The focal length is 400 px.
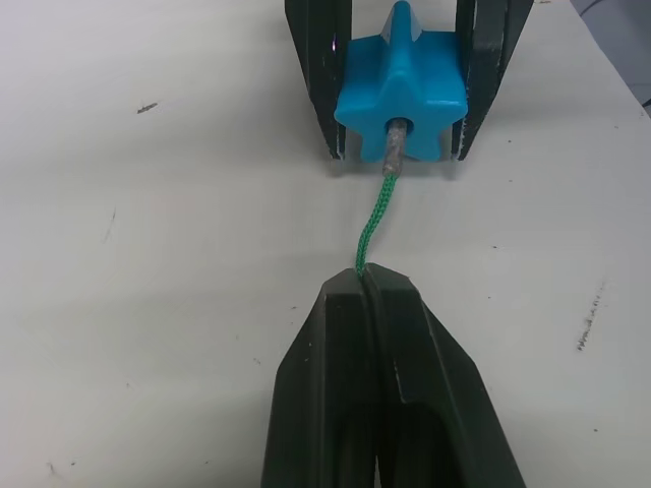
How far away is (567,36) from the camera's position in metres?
0.139

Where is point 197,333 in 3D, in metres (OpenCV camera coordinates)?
(-0.031, 0.022, 0.097)

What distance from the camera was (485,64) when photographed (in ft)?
0.313

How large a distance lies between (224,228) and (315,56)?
2.00 inches

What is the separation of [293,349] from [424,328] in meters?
0.024

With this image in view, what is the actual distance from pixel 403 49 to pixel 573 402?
0.086 meters

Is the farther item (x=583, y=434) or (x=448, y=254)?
(x=448, y=254)

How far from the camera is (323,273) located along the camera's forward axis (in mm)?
101

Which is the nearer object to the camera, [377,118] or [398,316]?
[398,316]

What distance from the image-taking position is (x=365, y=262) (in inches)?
3.99

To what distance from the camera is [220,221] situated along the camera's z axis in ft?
0.368

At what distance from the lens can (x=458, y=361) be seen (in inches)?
2.61

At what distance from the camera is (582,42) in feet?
0.450

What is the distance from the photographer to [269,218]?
11.1 cm

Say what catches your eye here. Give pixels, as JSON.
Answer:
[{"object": "green lace", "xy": [374, 216]}]

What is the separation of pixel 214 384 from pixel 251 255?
3.3cm

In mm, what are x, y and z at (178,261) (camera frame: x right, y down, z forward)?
(-40, 5, 107)
